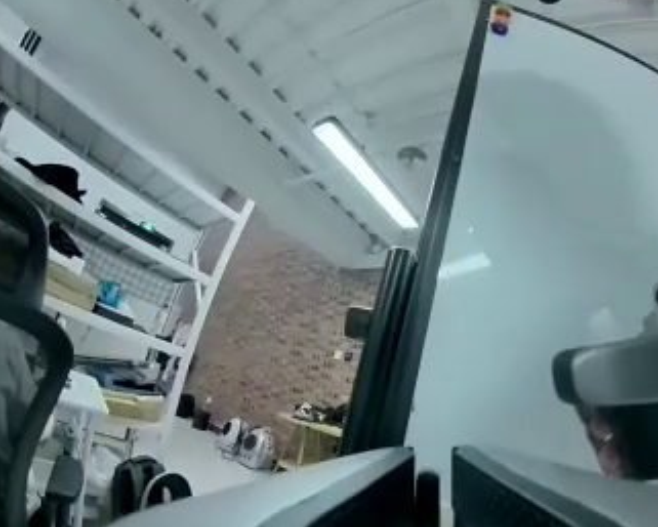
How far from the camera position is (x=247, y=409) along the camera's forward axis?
357.4cm

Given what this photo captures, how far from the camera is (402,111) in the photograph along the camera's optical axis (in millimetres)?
2026

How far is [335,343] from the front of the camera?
332.7 centimetres

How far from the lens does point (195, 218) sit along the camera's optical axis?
2.195 metres

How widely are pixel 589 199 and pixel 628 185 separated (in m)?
0.073

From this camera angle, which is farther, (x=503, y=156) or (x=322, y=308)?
(x=322, y=308)

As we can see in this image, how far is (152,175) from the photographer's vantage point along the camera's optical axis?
1793 millimetres

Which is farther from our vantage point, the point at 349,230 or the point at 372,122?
the point at 349,230

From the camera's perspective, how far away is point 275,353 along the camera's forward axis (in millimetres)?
3667

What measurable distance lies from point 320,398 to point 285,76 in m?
2.899

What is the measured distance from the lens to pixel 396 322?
208 millimetres

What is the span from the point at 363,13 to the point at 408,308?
1938 mm

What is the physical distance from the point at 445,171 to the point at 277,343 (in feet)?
12.040

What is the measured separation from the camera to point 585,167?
0.828 ft

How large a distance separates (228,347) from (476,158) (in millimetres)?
4259

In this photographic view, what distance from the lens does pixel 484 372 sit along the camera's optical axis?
0.191 meters

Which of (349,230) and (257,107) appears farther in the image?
(349,230)

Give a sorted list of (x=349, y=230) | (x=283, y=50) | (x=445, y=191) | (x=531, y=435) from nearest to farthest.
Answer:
(x=531, y=435) → (x=445, y=191) → (x=283, y=50) → (x=349, y=230)

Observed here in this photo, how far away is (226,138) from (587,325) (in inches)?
111.69

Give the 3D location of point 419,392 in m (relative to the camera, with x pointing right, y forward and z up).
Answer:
(0.057, 0.192, -0.088)

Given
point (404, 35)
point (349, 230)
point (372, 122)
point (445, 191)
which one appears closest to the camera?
point (445, 191)

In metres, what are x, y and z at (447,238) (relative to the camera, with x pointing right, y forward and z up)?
(0.094, 0.238, 0.021)

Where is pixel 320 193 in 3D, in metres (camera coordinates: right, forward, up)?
(-0.097, 3.236, 0.709)
